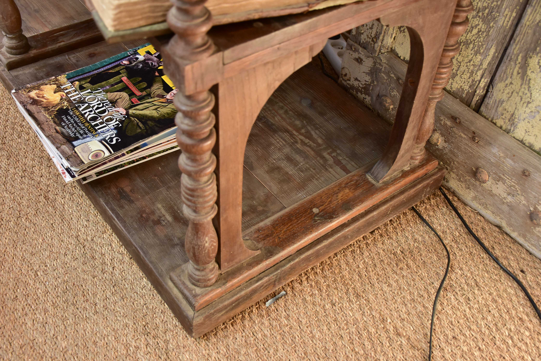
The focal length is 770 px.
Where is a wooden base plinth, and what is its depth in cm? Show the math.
Location: (302, 227)
Endpoints: (183, 294), (429, 155)
Size in the image = sqrt((429 - 183)^2 + (294 - 155)^2) = 283 px
True size ≈ 37.3 cm
Distance from the camera = focal length * true size / size in the image = 770 * 37.3 / 283 = 101.5 cm
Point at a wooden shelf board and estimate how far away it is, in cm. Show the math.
Location: (273, 191)
Endpoints: (132, 256), (387, 134)
Size in the image = sqrt((387 - 132)^2 + (256 - 134)^2) = 283 px
True size ≈ 38.8 cm
Distance from the camera = focal length * true size / size in the image = 770 * 38.8 / 283 = 105.6 cm
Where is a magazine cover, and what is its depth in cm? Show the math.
Location: (103, 112)
Endpoints: (34, 130), (176, 92)
Size in the image = sqrt((176 - 34)^2 + (130 - 92)^2) = 147 px
True size ≈ 20.7 cm
Distance from the camera = focal length * true size / size in the image = 770 * 20.7 / 147 = 108.4 cm
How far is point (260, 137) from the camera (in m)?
1.129
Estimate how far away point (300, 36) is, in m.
0.801
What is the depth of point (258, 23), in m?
0.791
